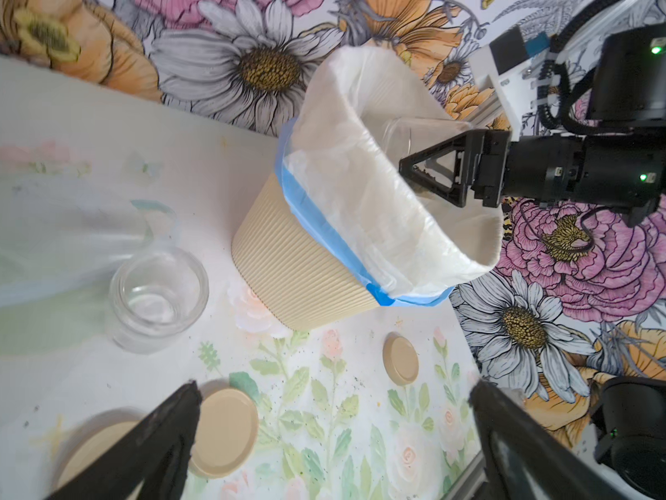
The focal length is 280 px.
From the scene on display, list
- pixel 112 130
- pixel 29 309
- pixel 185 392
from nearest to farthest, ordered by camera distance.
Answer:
pixel 185 392
pixel 29 309
pixel 112 130

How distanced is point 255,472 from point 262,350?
0.130m

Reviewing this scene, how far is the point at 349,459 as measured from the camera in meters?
0.416

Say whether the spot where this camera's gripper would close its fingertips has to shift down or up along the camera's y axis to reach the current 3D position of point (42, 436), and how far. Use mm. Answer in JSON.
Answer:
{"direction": "down", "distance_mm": 104}

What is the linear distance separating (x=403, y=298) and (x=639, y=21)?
0.787 meters

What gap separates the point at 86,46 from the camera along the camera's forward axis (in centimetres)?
37.6

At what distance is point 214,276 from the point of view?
0.405 meters

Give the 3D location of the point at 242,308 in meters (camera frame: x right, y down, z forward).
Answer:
(-0.130, 0.079, 0.409)

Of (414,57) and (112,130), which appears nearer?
(112,130)

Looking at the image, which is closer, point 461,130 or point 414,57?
point 461,130

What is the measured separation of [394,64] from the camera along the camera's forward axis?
0.354m

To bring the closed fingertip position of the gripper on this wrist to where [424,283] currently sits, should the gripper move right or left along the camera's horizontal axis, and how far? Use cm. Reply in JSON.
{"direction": "right", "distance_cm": 7.8}

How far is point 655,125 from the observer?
205 mm

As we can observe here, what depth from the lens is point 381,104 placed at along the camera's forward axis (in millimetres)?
395

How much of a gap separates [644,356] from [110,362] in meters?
0.904

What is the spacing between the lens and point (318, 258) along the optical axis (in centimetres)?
31.4

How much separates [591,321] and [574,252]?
0.147m

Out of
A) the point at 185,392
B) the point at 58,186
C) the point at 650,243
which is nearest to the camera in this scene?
the point at 185,392

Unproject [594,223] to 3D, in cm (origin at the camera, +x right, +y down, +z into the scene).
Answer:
(58.0, -5.6, 60.4)

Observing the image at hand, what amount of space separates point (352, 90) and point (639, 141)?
255 millimetres

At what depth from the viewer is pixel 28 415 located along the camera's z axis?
10.04 inches

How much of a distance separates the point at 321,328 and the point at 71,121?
44.2cm

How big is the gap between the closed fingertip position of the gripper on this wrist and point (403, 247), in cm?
15.7

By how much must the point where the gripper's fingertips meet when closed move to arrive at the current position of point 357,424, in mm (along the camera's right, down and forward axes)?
(36, 209, 351)

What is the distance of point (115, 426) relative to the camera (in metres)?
0.284

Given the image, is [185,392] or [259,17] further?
[259,17]

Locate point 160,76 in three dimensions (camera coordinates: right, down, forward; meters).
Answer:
(-0.270, -0.255, 0.438)
